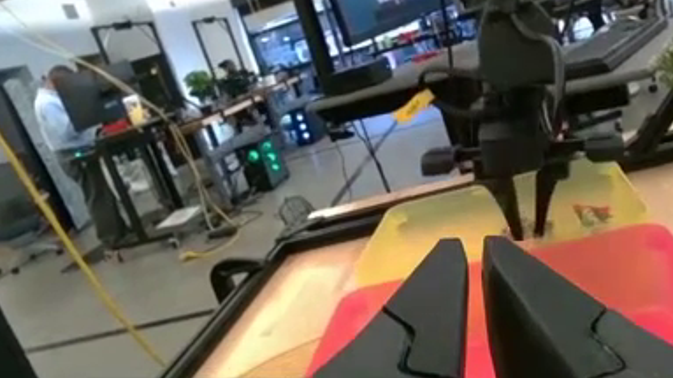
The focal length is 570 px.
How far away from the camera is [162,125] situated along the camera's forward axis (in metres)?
4.58

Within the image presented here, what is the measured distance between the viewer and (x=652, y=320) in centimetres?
40.3

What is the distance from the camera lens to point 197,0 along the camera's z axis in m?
5.84

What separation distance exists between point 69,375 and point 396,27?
2.57m

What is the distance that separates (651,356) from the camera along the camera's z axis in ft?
0.19

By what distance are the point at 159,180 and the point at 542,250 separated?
462.5 centimetres

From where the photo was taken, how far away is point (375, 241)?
1.977ft

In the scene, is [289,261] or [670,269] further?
[289,261]

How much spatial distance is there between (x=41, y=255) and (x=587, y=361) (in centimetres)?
609.6

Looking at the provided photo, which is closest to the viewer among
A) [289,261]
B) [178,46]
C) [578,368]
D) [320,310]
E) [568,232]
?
[578,368]

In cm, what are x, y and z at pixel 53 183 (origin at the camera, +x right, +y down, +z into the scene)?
(-248.7, -5.9, 544.1)

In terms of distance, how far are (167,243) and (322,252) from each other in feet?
13.84

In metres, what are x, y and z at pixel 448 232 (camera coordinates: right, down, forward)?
(0.129, 0.050, 0.639)

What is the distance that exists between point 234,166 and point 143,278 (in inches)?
51.41

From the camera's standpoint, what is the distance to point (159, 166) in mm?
4737

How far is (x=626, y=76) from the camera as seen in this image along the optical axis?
959 mm

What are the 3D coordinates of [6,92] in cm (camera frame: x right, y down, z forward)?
(-288.0, -86.5, 538.6)

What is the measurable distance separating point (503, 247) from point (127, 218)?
500.6cm

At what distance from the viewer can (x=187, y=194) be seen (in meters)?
4.94

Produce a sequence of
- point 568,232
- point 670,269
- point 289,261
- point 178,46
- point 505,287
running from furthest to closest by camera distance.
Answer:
point 178,46
point 289,261
point 568,232
point 670,269
point 505,287

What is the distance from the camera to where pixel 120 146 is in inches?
177.40

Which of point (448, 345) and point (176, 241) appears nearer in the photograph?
point (448, 345)

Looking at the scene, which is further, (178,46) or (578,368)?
(178,46)
